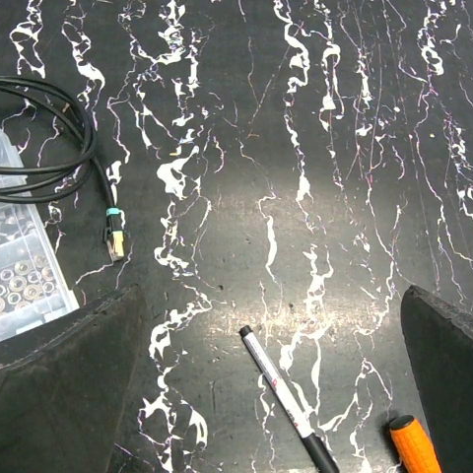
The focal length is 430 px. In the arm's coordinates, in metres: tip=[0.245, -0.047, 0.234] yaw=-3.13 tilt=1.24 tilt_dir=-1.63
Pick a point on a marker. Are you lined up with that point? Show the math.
Marker: pixel (313, 445)
Spot straight below the gripper: (222, 353)
Offset right in the picture ≈ 0.074 m
Offset up in the picture ≈ -0.071 m
Picture right, in the arm's axes = (cos(yaw), sin(yaw)) = (cos(-3.13), sin(-3.13)) = (-1.000, -0.012)
Picture up, in the arm's axes = (-sin(yaw), cos(yaw)) = (0.012, -1.000)
Move = offset right × picture right + offset up × picture up = 0.074 × (-1.000, -0.012) + (-0.071) × (0.012, -1.000) = (-0.075, 0.070) m
Goal = tip + move = (0.245, -0.047) + (-0.075, 0.070) = (0.170, 0.023) m
Length of the move = √((-0.075)² + 0.070²) = 0.103 m
Lined up (within 0.02 m)? 0.103 ≥ 0.02, so no
